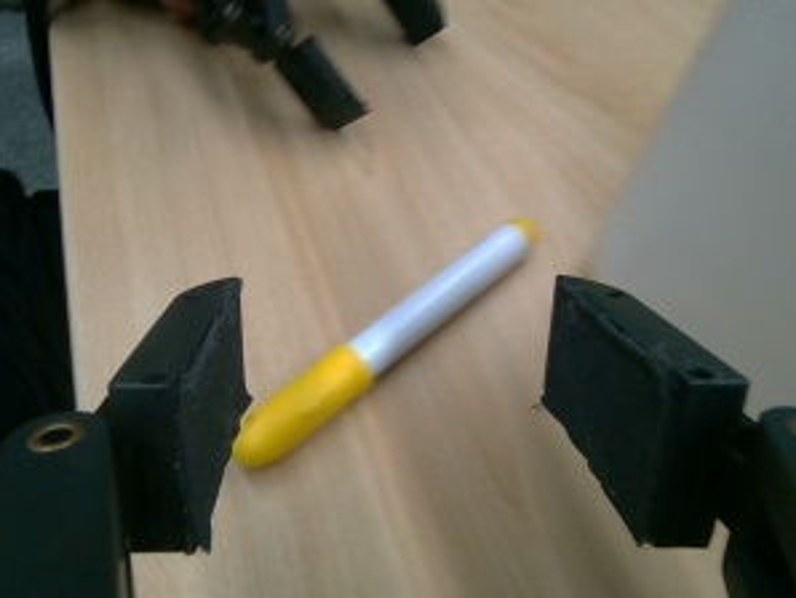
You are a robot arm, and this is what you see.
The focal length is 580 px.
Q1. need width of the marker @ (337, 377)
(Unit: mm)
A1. 14

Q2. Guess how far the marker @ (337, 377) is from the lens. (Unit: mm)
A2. 179

